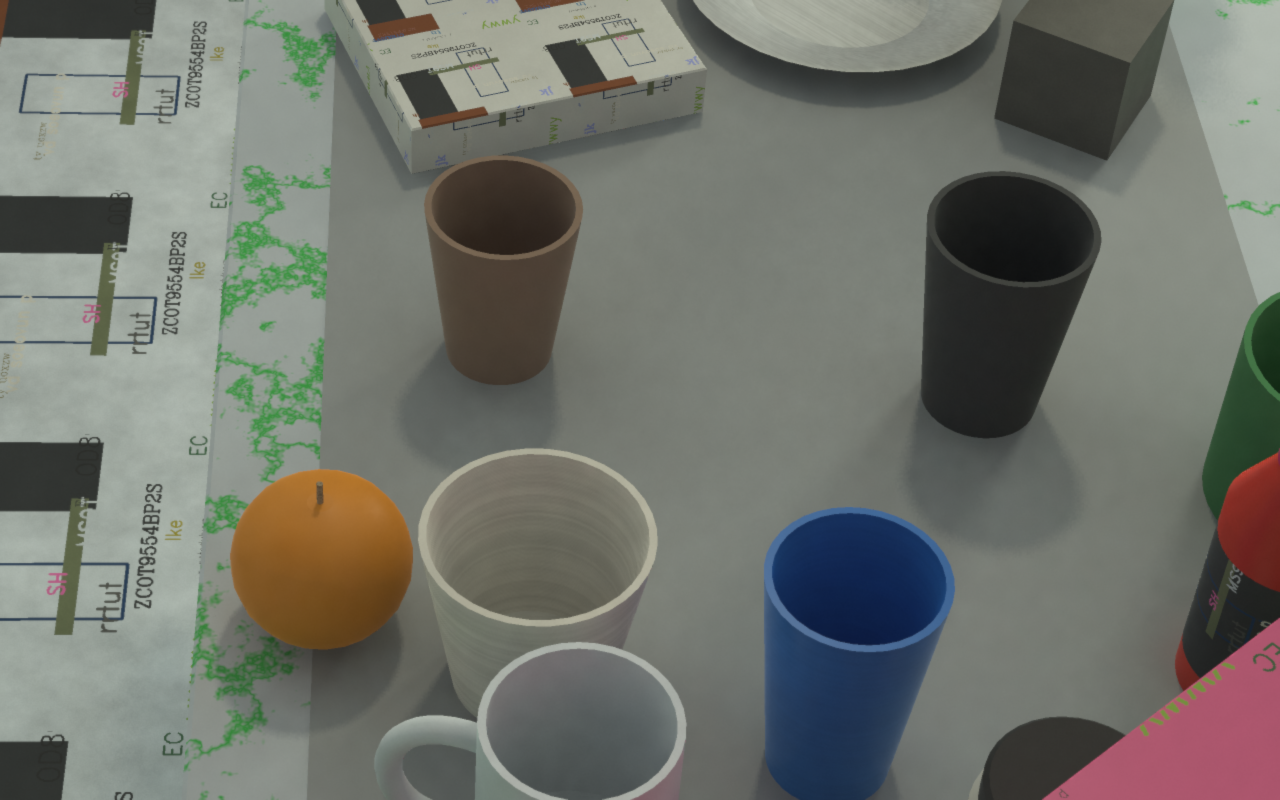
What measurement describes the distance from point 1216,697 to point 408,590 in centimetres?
39.0

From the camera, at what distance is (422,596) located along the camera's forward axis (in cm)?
107.7

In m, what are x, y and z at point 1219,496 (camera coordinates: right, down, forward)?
(0.242, 0.040, 1.127)

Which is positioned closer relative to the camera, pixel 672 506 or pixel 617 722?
pixel 617 722

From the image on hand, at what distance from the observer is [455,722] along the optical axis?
936mm

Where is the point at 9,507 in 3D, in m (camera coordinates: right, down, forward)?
(-0.461, 0.079, 1.970)

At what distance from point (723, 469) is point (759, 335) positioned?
85 mm

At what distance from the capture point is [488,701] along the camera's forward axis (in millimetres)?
931

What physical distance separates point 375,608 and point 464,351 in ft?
0.541

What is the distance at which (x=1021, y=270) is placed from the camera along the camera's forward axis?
115.7 centimetres

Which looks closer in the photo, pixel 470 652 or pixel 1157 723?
pixel 1157 723

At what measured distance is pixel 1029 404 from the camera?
3.776ft

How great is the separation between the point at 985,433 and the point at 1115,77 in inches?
8.33

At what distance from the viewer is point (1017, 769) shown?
35.93 inches

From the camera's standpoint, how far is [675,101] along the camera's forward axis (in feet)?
4.239

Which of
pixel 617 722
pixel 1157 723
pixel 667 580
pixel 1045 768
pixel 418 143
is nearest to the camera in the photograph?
pixel 1157 723

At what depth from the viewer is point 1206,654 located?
3.419 ft

